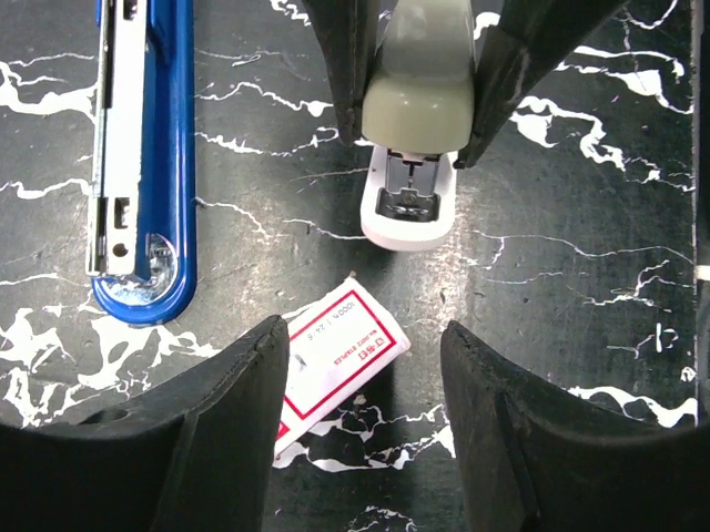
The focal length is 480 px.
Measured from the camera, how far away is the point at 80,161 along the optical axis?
0.641ft

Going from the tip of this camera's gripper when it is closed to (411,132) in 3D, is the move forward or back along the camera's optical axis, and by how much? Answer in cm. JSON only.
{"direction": "back", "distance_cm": 3.2}

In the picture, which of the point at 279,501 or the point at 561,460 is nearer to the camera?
the point at 561,460

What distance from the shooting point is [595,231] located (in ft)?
0.682

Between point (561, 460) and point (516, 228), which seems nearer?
point (561, 460)

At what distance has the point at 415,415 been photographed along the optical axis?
0.190 meters

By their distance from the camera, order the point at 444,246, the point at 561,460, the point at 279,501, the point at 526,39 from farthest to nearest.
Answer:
the point at 444,246 → the point at 279,501 → the point at 526,39 → the point at 561,460

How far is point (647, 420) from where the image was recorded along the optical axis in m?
0.196

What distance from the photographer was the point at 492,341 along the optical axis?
0.645 feet

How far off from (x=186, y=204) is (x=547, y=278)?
152mm

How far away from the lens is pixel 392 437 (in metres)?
0.188

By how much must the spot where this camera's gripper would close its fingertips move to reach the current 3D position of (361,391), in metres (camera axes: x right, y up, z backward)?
(0.000, -0.031, -0.040)

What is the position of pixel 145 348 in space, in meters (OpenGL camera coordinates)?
(-0.080, -0.032, -0.186)

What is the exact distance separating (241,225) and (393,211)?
0.076 meters

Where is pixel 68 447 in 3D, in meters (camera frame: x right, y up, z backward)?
(-0.026, -0.016, -0.043)

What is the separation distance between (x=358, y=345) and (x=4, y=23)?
197 mm

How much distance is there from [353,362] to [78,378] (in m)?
0.105

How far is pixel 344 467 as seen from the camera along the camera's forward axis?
185 mm

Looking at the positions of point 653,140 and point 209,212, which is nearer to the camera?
point 209,212

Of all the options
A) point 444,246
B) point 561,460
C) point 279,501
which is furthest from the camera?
point 444,246

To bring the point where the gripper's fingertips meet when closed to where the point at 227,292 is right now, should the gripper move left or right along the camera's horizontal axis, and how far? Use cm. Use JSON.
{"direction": "left", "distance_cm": 5.3}

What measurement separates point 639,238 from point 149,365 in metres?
0.213

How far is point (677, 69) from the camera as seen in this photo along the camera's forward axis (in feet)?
0.736

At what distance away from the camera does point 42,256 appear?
189mm

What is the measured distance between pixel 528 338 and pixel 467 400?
0.104 m

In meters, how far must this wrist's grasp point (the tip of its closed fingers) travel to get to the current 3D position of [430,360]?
0.056

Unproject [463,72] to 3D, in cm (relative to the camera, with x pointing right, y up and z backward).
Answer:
(2.6, 4.6, -11.4)
